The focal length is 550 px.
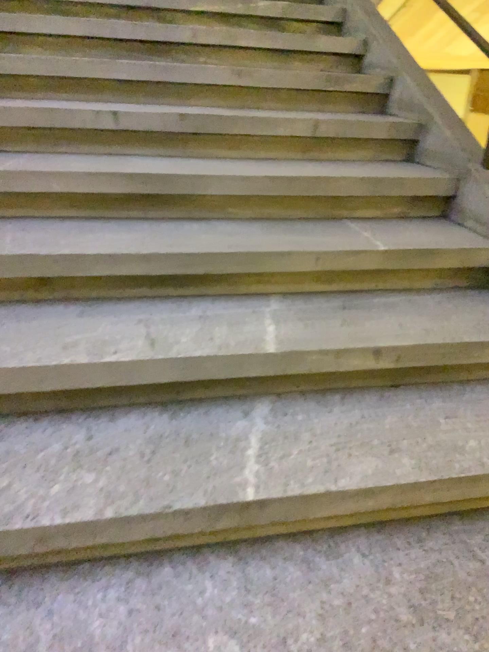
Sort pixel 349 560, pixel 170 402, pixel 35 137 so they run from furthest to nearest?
pixel 35 137 → pixel 170 402 → pixel 349 560

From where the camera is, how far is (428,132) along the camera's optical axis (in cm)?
214

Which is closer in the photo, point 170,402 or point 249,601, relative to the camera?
point 249,601

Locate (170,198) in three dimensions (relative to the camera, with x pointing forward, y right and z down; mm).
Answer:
(1855, -248, -409)

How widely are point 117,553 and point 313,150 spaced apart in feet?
5.39

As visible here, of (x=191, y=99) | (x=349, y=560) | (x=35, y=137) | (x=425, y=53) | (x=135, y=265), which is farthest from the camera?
(x=425, y=53)

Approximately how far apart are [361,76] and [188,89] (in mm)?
792

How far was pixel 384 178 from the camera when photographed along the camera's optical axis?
194 centimetres

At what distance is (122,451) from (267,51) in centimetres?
212

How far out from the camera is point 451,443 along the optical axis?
1271 millimetres

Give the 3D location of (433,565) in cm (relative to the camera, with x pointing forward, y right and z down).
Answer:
(114, 40, 52)

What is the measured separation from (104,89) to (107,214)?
791 millimetres

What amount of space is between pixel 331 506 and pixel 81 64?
6.60 ft

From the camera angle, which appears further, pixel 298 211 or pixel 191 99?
pixel 191 99

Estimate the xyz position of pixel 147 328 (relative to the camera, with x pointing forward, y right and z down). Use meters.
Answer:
(1.39, -0.24, 0.02)

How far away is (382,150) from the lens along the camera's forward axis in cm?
222

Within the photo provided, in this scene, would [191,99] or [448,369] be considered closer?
[448,369]

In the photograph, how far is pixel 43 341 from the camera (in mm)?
1301

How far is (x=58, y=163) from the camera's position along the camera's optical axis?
1.71 m

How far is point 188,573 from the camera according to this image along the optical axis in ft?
3.57

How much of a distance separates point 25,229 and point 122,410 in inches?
24.6

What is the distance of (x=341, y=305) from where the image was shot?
160 centimetres

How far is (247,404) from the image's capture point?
54.1 inches
